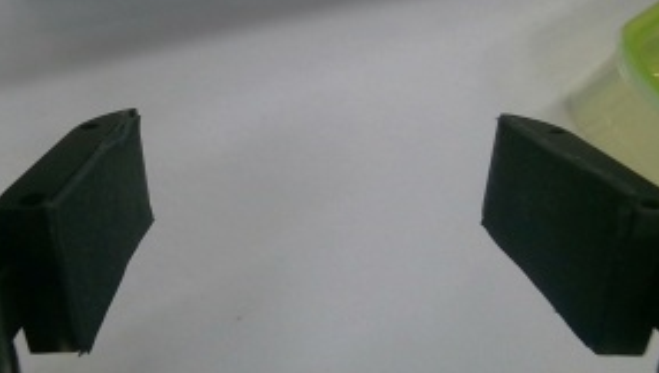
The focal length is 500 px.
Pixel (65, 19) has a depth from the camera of 18.9 centimetres.
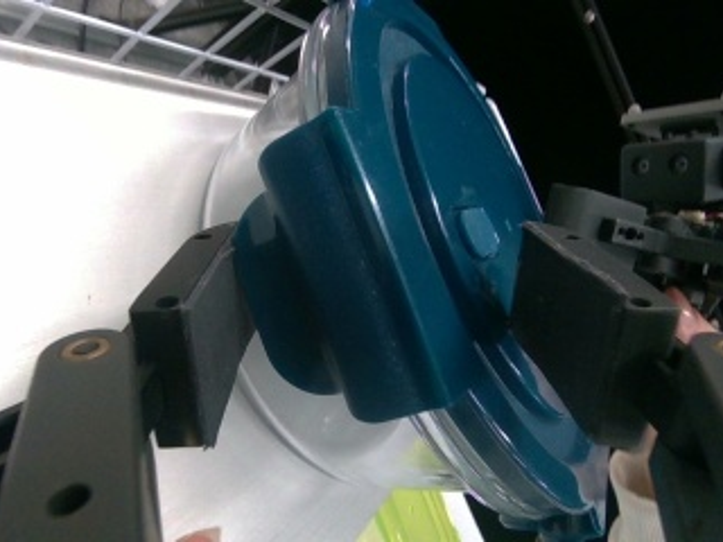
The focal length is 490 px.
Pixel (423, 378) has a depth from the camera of 8.3 centimetres.
